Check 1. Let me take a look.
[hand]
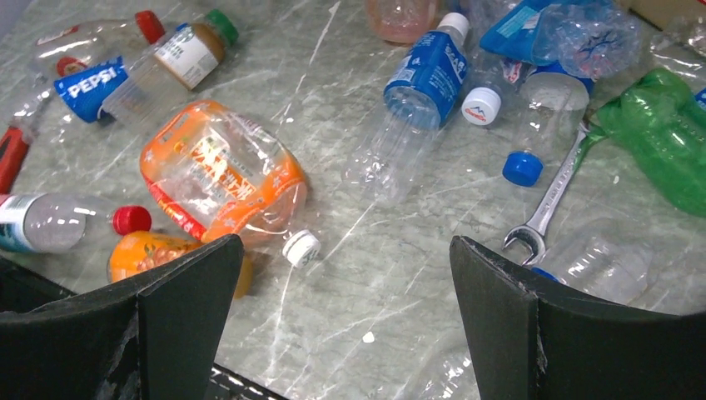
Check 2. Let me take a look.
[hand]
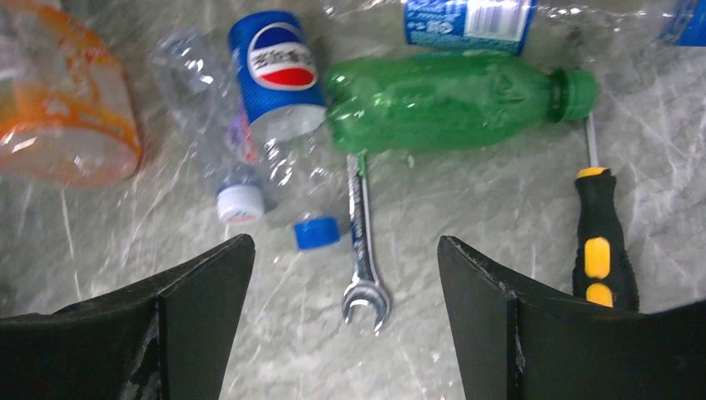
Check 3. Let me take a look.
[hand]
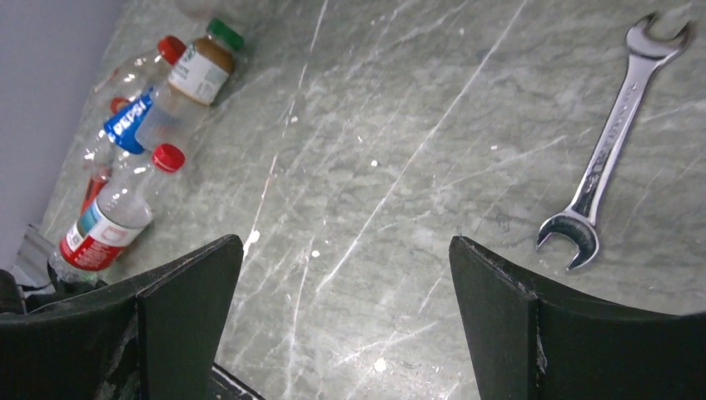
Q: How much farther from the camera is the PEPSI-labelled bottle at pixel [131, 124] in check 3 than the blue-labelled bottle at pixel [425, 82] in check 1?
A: 13.1 centimeters
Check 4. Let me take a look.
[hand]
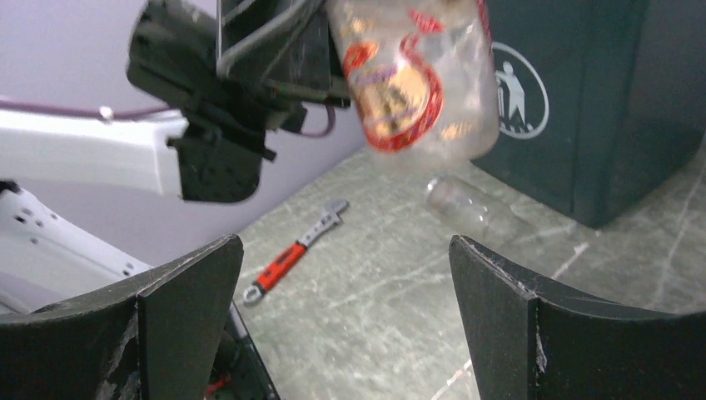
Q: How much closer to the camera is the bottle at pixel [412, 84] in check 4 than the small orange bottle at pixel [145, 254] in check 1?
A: 17.9 centimeters
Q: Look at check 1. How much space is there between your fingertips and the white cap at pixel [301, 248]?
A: roughly 16.1 centimeters
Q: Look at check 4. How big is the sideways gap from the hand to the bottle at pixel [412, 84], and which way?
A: right: 2.5 centimeters
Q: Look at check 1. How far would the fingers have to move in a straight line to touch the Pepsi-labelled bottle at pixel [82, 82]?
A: roughly 43.3 centimeters
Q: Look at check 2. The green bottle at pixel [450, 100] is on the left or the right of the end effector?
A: right
